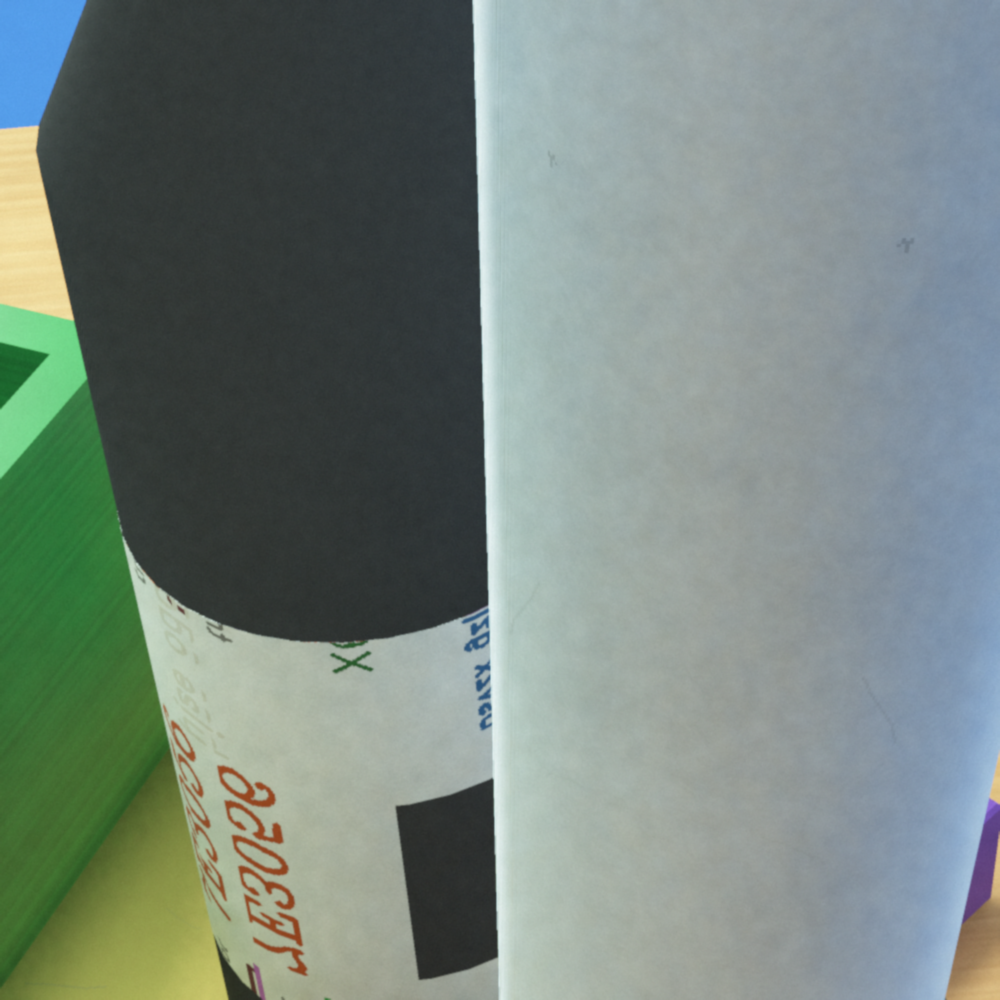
[request] What is the depth separation between the point at <616, 93> and the point at <712, 790>, the farther of the two, in millimetres? Tell me briefly.
[reply] 52mm.
[request] Which is nearest the camera out of the point at <255, 525> and the point at <634, 470>? Tell me briefly.
[reply] The point at <634, 470>, I think.
[request] What's the camera depth reading for the point at <873, 646>, in millimetres? Answer in a sentence.
[reply] Its depth is about 213mm.
[request] What's the depth to the point at <977, 56>, in millimetres? Answer in a sentence.
[reply] That's 167mm.
[request] Find the distance between the point at <5, 427> and the camera. [millimetres] Tell me briefly.
[reply] Looks like 497mm.
